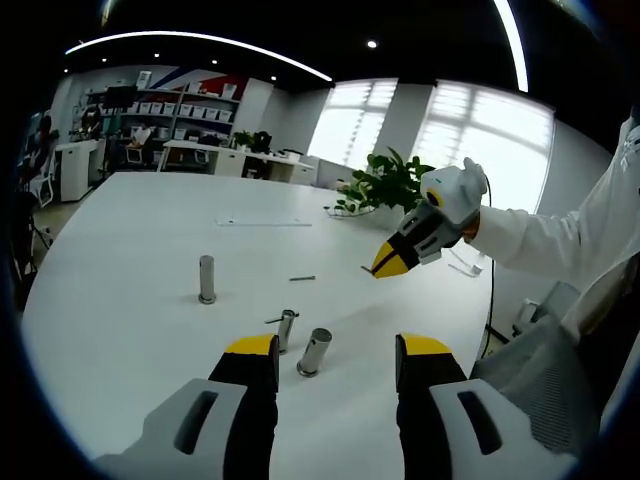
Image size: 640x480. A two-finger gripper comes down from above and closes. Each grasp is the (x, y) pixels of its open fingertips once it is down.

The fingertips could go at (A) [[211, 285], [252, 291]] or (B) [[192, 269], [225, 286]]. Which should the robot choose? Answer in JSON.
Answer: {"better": "B", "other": "finger_hits_object"}

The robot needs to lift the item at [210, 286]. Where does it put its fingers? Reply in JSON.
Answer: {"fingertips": [[191, 278], [221, 279]]}

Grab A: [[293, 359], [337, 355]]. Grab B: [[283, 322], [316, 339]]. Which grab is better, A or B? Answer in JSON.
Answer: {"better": "A", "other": "finger_hits_object"}

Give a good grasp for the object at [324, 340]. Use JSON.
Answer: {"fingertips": [[296, 344], [332, 360]]}

